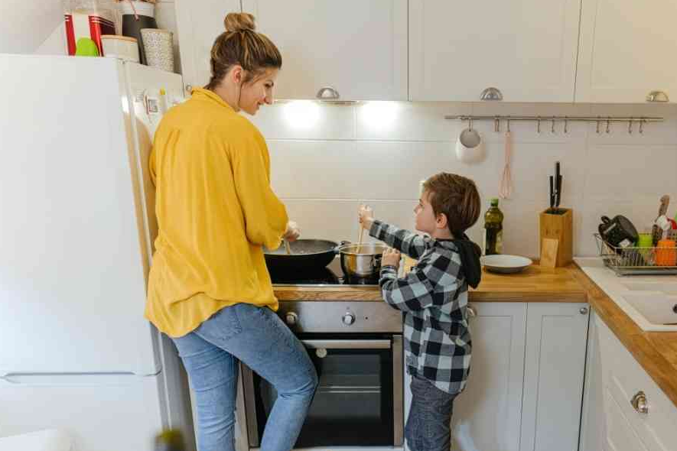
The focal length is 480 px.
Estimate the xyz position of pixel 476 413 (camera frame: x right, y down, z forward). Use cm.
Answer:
(48, 65, 166)

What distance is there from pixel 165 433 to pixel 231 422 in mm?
243

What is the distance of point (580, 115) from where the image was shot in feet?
6.09

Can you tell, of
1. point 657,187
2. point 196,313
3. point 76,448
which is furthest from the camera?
point 657,187

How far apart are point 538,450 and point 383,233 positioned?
0.95m

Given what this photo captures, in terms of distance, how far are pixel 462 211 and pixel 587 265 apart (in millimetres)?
813

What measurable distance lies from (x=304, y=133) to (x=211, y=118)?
791 mm

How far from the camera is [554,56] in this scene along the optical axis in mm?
1558

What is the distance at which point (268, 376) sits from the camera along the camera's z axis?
139cm

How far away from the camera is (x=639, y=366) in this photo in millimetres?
1168

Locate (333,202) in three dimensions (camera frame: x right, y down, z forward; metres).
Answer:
(-0.02, -0.10, 2.00)

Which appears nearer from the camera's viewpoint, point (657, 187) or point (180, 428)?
point (180, 428)

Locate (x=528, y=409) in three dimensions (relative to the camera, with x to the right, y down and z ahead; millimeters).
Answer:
(653, 631, 1641)

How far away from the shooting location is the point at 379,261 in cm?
159

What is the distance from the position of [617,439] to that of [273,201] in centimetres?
114

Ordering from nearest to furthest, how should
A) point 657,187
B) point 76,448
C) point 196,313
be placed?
point 196,313 < point 76,448 < point 657,187

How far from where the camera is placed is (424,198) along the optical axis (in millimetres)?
1382

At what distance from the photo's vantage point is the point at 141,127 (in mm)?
1358

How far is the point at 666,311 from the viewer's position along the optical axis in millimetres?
1526

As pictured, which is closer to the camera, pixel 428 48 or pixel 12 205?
pixel 12 205

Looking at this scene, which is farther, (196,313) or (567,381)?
(567,381)

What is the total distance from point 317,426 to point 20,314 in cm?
100

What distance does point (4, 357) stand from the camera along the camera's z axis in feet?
4.74
